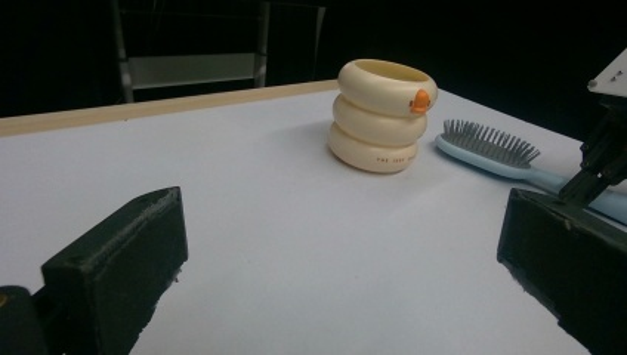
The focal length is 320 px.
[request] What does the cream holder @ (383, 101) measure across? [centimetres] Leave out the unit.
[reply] 9.9
